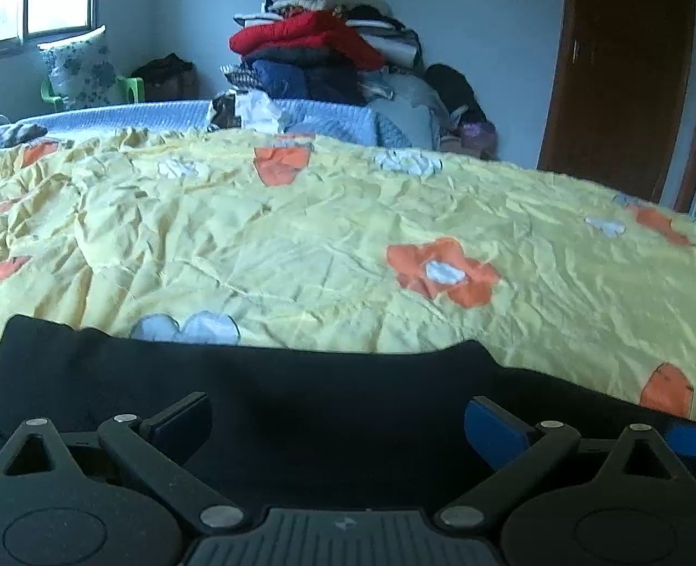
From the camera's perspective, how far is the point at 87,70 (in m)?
1.59

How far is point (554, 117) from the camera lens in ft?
6.64

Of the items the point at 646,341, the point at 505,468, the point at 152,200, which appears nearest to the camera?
the point at 505,468

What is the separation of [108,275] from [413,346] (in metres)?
0.24

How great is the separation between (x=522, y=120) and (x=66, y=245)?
2.40 m

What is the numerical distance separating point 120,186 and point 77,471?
0.48m

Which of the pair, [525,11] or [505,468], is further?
[525,11]

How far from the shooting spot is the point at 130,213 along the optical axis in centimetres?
38.5

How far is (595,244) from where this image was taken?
0.40 meters

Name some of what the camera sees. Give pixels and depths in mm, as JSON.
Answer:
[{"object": "brown door", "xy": [634, 65], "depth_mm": 1677}, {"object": "yellow flowered bedspread", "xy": [326, 241], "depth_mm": 360}]

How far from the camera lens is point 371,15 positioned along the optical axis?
1732mm

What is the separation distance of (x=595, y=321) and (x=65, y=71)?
2327mm

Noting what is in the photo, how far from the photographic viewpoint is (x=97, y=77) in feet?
5.47

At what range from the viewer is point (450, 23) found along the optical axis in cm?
193.5

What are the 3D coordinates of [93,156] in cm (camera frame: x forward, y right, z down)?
(53.6, -40.3, -20.5)

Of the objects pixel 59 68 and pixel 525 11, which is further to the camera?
pixel 525 11

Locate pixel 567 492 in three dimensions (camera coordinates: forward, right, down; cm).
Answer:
(6.1, 4.2, 3.9)

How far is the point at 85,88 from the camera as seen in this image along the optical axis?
5.306 ft
